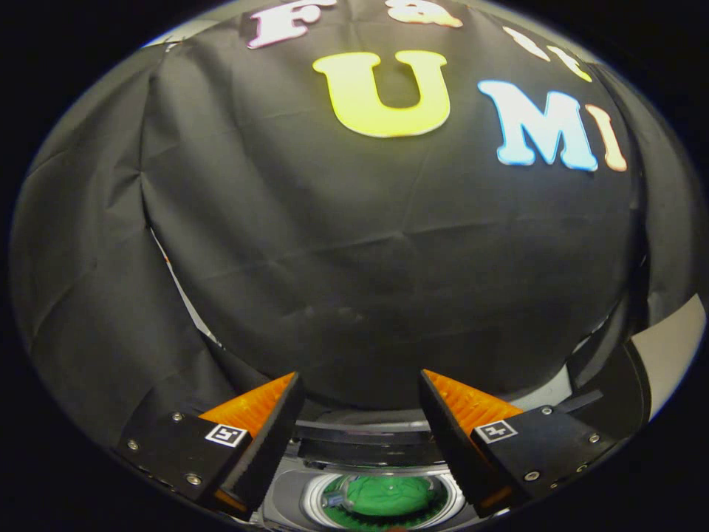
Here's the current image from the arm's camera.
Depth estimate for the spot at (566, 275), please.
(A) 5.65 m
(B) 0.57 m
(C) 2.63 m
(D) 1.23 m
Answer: B
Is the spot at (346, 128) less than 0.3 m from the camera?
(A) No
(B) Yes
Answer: A
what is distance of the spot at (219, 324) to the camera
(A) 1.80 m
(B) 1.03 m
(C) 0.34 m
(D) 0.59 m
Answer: D
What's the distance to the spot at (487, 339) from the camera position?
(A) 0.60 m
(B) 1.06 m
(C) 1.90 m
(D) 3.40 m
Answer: A
